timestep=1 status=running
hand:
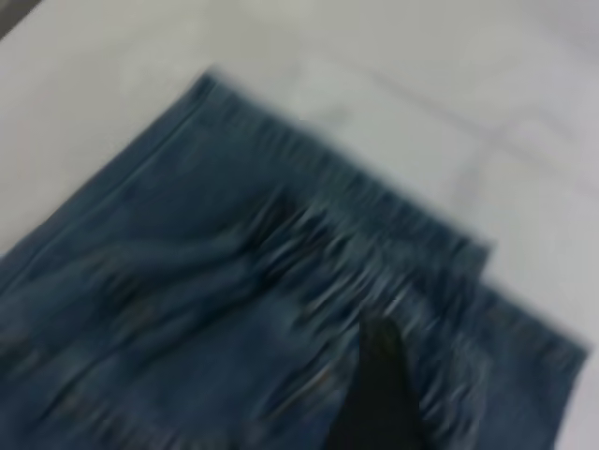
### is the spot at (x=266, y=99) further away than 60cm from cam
No

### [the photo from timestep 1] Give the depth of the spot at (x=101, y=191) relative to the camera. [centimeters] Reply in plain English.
Seen from the camera, the spot at (x=101, y=191) lies at a depth of 28.6cm.

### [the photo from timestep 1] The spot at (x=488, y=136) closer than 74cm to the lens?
Yes

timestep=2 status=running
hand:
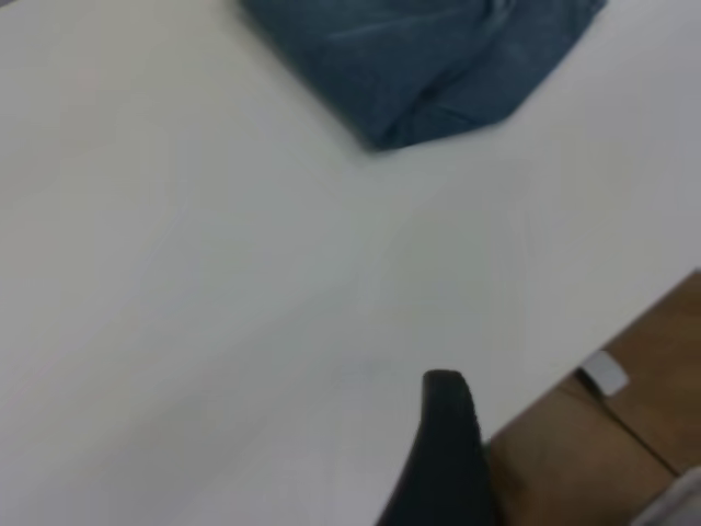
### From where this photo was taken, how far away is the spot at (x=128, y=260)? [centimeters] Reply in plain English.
The distance from the camera to the spot at (x=128, y=260) is 50.5cm.

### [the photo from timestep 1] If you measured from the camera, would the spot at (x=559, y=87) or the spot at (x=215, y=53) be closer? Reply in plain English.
Looking at the spot at (x=559, y=87) and the spot at (x=215, y=53), the camera sits closer to the spot at (x=215, y=53).

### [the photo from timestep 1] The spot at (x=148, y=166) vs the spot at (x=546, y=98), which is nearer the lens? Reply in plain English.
Comparing the spot at (x=148, y=166) and the spot at (x=546, y=98), the smaller distance from the camera belongs to the spot at (x=148, y=166).

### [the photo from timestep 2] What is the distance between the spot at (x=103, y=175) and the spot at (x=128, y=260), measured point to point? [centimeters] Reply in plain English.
The direct distance between the spot at (x=103, y=175) and the spot at (x=128, y=260) works out to 8.4cm.

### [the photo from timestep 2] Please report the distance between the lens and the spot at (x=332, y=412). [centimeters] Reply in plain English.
The depth of the spot at (x=332, y=412) is 45.2cm.

